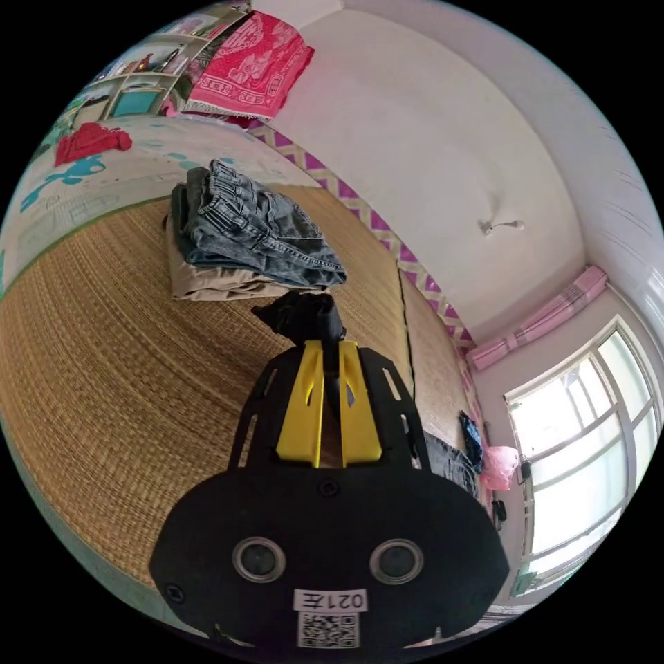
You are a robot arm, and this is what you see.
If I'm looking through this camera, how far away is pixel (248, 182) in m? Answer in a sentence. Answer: Its depth is about 0.32 metres.
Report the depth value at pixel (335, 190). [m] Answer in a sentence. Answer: It's roughly 1.47 metres from the lens.
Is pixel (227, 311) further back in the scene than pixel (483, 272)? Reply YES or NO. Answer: NO.
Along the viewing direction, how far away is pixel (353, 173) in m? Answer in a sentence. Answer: I'd estimate 1.37 metres.
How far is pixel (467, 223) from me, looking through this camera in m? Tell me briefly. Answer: Depth: 1.37 metres.
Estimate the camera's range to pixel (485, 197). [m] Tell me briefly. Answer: 1.16 metres, roughly.
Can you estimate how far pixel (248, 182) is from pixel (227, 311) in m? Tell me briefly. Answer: About 0.29 metres.
